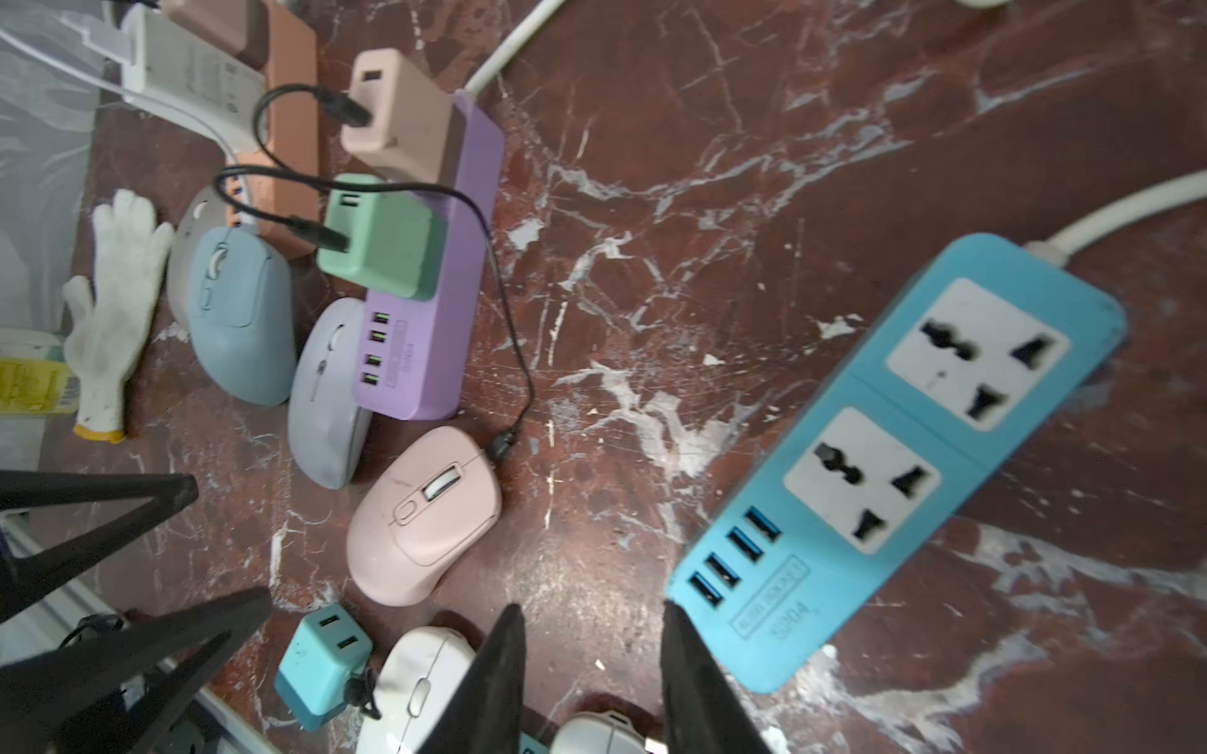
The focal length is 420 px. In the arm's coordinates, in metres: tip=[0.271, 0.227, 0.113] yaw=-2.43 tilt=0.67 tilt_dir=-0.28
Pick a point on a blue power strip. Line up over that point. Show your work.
Blue power strip: at (881, 457)
Spot straight below the gripper: (684, 519)
Error right in the picture ≈ 0.071 m
Error up in the picture ≈ 0.031 m
Picture right, in the arm's axes = (cos(yaw), sin(yaw)) = (cos(-2.43), sin(-2.43)) = (-0.757, -0.653)
Picture up, in the arm's axes = (-sin(yaw), cos(yaw)) = (0.653, -0.757)
Move = error right · picture right + error up · picture up = 0.071 · (-0.757, -0.653) + 0.031 · (0.653, -0.757) = (-0.034, -0.070) m
New position = tip + move = (0.271, 0.227) + (-0.034, -0.070) = (0.237, 0.157) m
Distance to move = √((-0.034)² + (-0.070)²) = 0.078 m
Lined up before moving (within 0.02 m)? 0.078 ≥ 0.02, so no
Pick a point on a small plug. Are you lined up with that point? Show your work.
Small plug: at (499, 447)
Spot straight below the gripper: (684, 519)
Error right in the picture ≈ -0.096 m
Error up in the picture ≈ 0.027 m
Picture right, in the arm's axes = (cos(yaw), sin(yaw)) = (cos(-2.43), sin(-2.43)) = (-0.757, -0.653)
Picture up, in the arm's axes = (-sin(yaw), cos(yaw)) = (0.653, -0.757)
Move = error right · picture right + error up · picture up = -0.096 · (-0.757, -0.653) + 0.027 · (0.653, -0.757) = (0.090, 0.042) m
New position = tip + move = (0.271, 0.227) + (0.090, 0.042) = (0.361, 0.269) m
Distance to move = √(0.090² + 0.042²) = 0.099 m
Lined up (within 0.02 m)? 0.099 ≥ 0.02, so no
